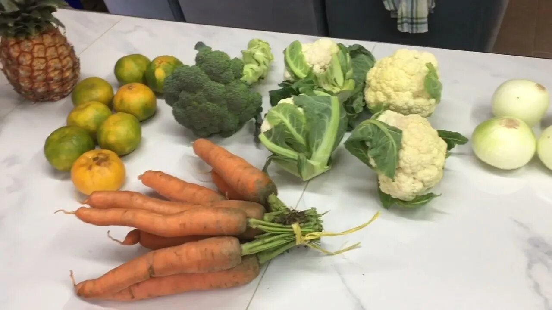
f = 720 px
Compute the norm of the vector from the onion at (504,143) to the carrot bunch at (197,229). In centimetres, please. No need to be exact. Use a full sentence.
The Euclidean distance from the onion at (504,143) to the carrot bunch at (197,229) measures 39 cm.

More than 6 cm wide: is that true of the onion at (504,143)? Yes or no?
yes

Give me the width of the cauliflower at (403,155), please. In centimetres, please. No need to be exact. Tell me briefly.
The cauliflower at (403,155) is roughly 12 cm across.

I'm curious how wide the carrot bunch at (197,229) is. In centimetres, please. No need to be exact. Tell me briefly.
The carrot bunch at (197,229) measures 17 cm across.

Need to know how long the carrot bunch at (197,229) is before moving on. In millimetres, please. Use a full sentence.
At full length, the carrot bunch at (197,229) measures close to 358 mm.

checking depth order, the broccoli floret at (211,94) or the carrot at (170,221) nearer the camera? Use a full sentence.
Of the broccoli floret at (211,94) and the carrot at (170,221), the lower depth value goes to the carrot.

